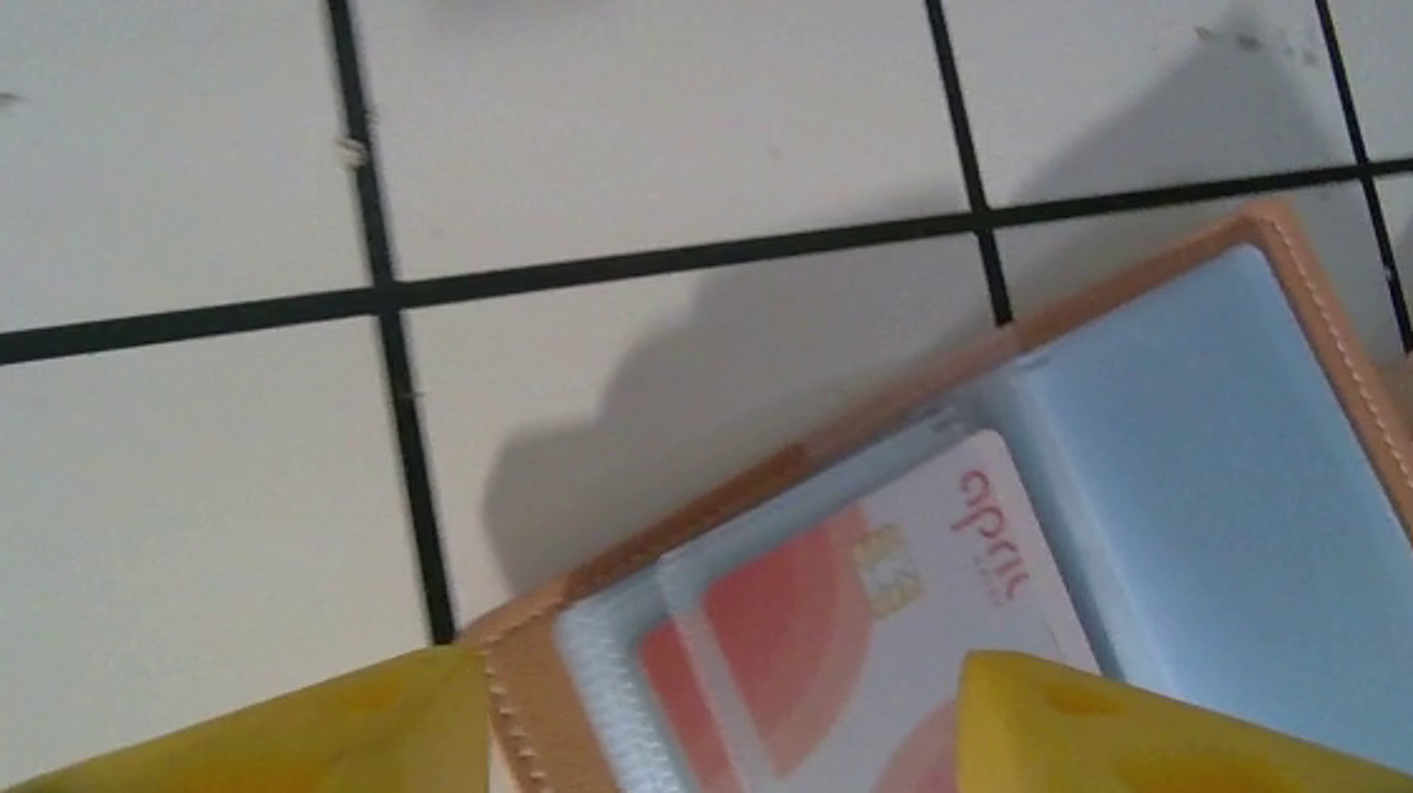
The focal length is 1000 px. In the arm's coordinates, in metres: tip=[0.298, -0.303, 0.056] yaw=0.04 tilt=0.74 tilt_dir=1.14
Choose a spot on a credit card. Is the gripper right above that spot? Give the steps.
Credit card: at (909, 683)
Where the gripper would land: (585, 642)
Gap right in the picture ≈ 0.045 m
Gap up in the picture ≈ -0.007 m
Picture right, in the arm's axes = (cos(yaw), sin(yaw)) = (cos(0.04), sin(0.04)) = (0.999, 0.040)
Picture up, in the arm's axes = (-sin(yaw), cos(yaw)) = (-0.040, 0.999)
Move = gap right × picture right + gap up × picture up = 0.045 × (0.999, 0.040) + (-0.007) × (-0.040, 0.999) = (0.045, -0.005) m
Target = tip + move = (0.298, -0.303) + (0.045, -0.005) = (0.343, -0.308) m
Length of the move = √(0.045² + (-0.005)²) = 0.045 m
Lined up (within 0.02 m)? 0.045 ≥ 0.02, so no
